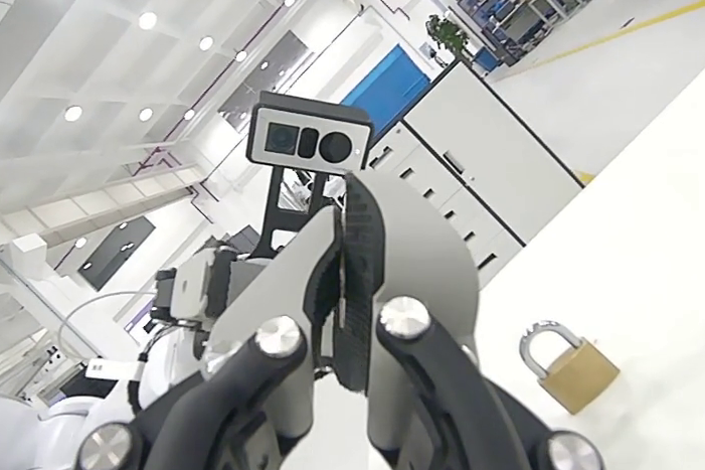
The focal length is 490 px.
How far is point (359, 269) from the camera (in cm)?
11.1
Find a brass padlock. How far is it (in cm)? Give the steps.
Position in the image: (582, 371)
Edges: (541, 385), (585, 340)
Size in pixels = √((585 - 541)² + (385 - 340)²) = 63 px
Real size ≈ 4.1 cm
Distance = focal length × real size / size in pixels = 490 × 4.1 / 63 = 31.9 cm
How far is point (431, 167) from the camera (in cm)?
191.6
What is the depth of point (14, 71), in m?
3.780
